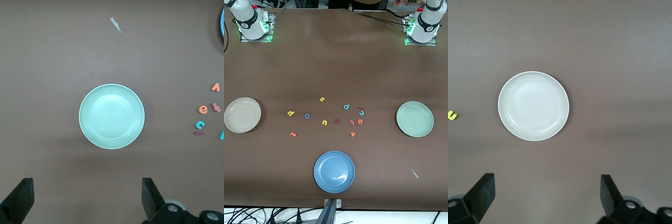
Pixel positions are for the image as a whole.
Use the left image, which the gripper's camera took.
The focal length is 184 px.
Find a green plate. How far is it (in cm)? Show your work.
Location: (111, 116)
Endpoints: (88, 93), (134, 139)
Apparent size = sqrt((134 - 88)^2 + (139 - 93)^2) = 65 px
Actual size: about 19.8 cm
Depth = focal length * actual size / apparent size = 184 * 19.8 / 65 = 56.0 cm
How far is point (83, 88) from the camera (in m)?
0.569
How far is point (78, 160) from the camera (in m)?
0.590
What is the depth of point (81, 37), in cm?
55.5
